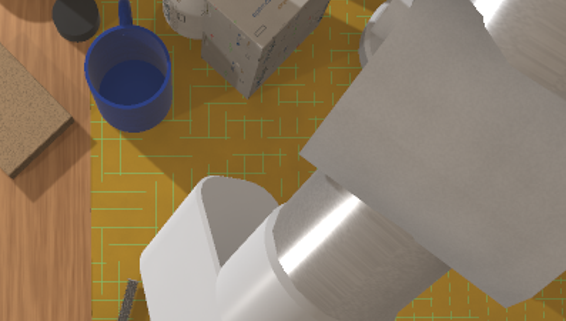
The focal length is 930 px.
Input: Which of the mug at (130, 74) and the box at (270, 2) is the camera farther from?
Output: the mug
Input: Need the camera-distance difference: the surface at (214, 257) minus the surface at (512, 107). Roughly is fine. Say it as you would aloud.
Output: ten centimetres
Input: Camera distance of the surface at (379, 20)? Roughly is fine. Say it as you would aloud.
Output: seventy-seven centimetres
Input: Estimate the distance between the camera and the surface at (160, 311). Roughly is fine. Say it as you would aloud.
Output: forty centimetres
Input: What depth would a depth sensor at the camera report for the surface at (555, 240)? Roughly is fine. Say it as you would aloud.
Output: twenty-seven centimetres
